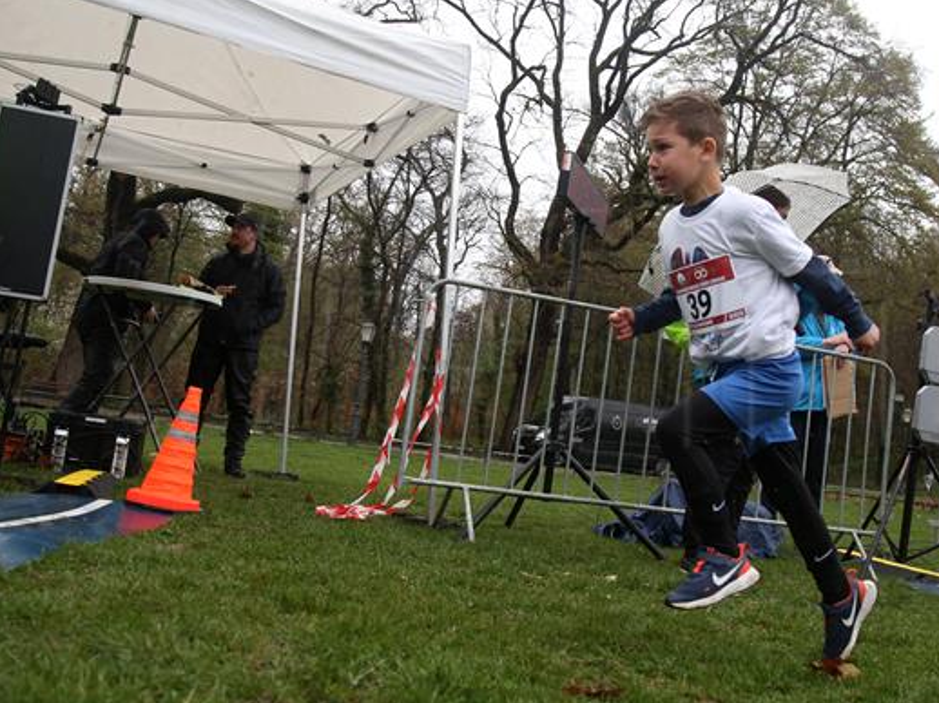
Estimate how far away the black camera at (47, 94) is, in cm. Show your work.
Edge pixels: (15, 94), (72, 106)
Actual size ≈ 29.9 cm
Size in the image = sqrt((72 - 15)^2 + (106 - 94)^2) = 58 px
Focal length ≈ 960 px
Depth = focal length * actual size / size in the image = 960 * 29.9 / 58 = 494.9 cm
